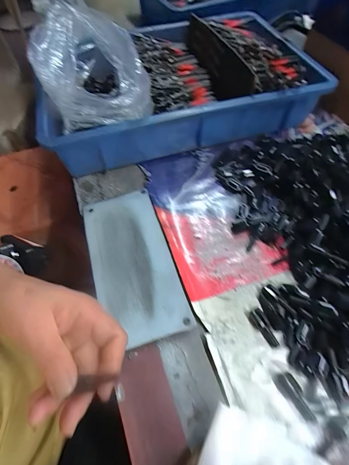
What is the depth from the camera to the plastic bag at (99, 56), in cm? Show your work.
Edges: (58, 0), (113, 123)
Real span parallel to the image plane ≈ 19.7 cm
Span in the image = √((113 − 58)² + (123 − 0)²) = 135 px
Focal length ≈ 260 px
Depth = focal length × real span / span in the image = 260 × 19.7 / 135 = 37.9 cm
